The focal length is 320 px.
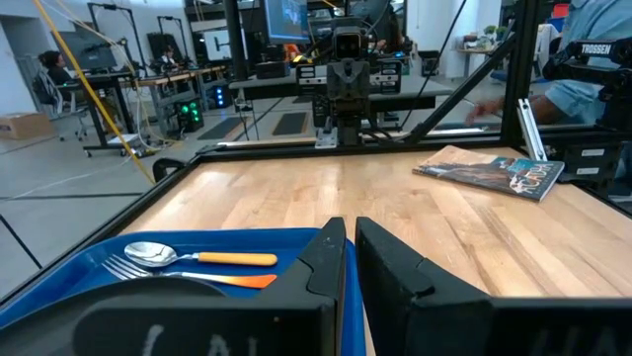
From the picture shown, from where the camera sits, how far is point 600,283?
314 millimetres

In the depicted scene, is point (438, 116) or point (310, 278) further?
point (438, 116)

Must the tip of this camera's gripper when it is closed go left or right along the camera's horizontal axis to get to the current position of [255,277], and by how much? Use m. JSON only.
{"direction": "left", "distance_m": 0.082}

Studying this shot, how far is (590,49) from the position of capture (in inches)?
30.84

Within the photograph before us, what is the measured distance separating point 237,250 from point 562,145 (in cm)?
74.9

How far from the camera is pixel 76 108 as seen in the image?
537.8 centimetres

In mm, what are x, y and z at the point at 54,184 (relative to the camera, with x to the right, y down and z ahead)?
(-2947, 30, 3530)

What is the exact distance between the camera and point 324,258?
0.245 ft

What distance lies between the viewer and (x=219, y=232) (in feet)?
1.329

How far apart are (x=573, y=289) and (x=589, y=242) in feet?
0.340

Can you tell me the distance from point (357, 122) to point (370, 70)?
0.183 metres

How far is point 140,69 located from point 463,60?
16.529 feet

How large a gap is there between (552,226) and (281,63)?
40.85 inches

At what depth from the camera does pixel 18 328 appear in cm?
27.6

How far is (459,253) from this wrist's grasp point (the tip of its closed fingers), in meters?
0.320

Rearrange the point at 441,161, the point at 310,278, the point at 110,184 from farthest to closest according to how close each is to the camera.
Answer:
the point at 110,184, the point at 441,161, the point at 310,278

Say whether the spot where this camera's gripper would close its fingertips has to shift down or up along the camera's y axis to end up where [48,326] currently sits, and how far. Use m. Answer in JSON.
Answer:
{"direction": "down", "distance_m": 0.111}

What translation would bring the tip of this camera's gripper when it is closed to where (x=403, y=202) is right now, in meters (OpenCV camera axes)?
(0.127, 0.014, 0.410)

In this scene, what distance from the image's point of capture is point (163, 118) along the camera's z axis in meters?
5.232

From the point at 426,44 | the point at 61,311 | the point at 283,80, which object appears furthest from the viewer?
the point at 426,44

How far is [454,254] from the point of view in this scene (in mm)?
379

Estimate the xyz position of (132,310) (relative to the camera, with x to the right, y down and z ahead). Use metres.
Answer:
(-0.021, 0.014, 0.035)

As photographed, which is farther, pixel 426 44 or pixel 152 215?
pixel 426 44

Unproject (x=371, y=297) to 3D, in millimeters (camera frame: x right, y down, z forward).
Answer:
(14, 30, 84)

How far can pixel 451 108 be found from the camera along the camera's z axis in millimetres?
715

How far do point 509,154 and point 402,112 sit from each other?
1.715 feet

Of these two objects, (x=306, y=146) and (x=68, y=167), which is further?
(x=68, y=167)
